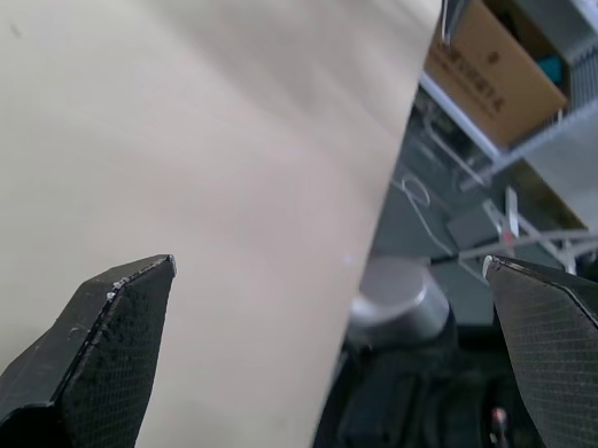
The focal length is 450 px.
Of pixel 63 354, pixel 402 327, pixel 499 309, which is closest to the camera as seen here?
pixel 63 354

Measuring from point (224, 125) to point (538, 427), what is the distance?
0.471 feet

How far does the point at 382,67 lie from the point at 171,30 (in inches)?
5.83

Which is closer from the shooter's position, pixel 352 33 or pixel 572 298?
pixel 572 298

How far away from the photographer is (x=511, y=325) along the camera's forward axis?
91 millimetres

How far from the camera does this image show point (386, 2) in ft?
1.137

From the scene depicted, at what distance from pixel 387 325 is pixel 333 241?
240mm

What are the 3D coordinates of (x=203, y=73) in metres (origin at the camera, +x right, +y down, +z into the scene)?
(-0.039, -0.062, 0.186)

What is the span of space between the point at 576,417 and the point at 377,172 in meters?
0.167

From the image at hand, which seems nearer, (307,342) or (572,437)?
(572,437)

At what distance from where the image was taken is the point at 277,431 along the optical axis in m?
0.129

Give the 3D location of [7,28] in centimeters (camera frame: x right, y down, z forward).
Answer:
(-9.2, -6.2, 14.2)

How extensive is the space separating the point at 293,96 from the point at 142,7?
74 millimetres

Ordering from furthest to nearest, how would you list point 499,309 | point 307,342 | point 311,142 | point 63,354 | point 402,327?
1. point 402,327
2. point 311,142
3. point 307,342
4. point 499,309
5. point 63,354

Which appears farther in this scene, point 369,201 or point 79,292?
point 369,201

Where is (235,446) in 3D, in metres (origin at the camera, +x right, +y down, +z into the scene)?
(-0.016, 0.057, 0.115)

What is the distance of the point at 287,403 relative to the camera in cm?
13.7

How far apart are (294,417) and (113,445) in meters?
0.078

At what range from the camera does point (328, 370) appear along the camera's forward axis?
0.505ft

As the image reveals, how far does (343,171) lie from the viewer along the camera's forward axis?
21.2cm

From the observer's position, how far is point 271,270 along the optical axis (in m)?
0.158

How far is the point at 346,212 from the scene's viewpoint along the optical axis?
0.653 feet

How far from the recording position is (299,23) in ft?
0.825
